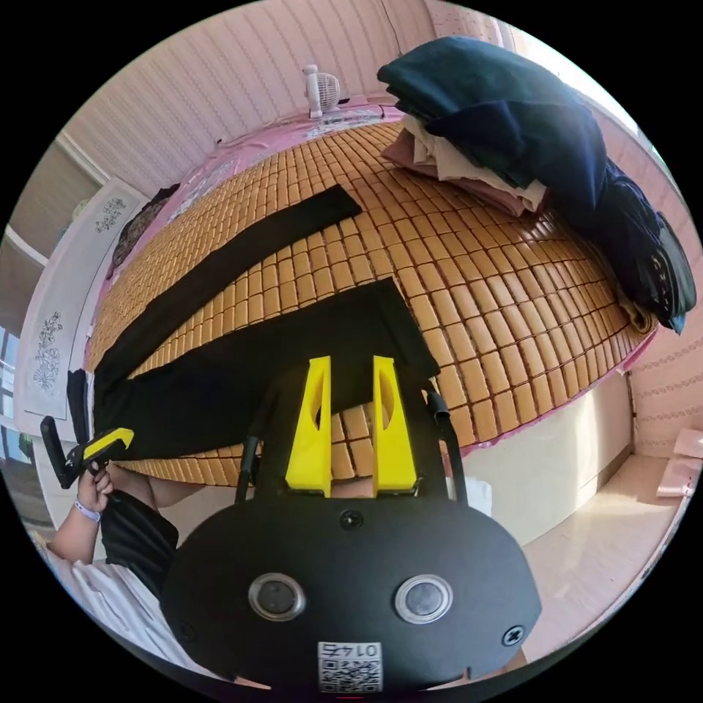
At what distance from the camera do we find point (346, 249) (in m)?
0.209

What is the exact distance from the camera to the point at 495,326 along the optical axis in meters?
0.156

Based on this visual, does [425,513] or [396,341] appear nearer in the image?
[425,513]

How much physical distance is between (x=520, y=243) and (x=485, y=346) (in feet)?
0.477

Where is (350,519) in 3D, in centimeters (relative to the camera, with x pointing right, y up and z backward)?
(-0.1, -4.3, -4.6)

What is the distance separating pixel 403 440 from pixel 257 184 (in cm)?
52.1

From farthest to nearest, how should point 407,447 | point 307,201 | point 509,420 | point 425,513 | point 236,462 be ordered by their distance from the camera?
point 307,201 → point 236,462 → point 509,420 → point 407,447 → point 425,513

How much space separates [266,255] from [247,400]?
17.8cm

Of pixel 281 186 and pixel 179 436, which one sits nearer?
pixel 179 436

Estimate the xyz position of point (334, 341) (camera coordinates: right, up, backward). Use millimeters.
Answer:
(-17, 16, -183)

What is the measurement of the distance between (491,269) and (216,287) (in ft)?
1.106

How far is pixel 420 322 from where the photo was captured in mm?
172

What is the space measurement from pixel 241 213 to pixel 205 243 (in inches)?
3.60

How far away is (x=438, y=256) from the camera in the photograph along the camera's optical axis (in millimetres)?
184

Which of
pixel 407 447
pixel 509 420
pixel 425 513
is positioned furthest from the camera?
pixel 509 420

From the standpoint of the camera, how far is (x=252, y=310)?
0.212m

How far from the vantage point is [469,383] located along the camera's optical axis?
0.494ft

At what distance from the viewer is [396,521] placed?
42mm

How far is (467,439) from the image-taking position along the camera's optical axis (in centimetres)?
14.2

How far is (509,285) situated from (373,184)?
0.753ft

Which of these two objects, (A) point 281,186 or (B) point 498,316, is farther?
(A) point 281,186

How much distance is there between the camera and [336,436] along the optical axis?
0.163 metres

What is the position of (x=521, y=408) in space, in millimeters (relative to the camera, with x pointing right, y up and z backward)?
(141, -42, -136)
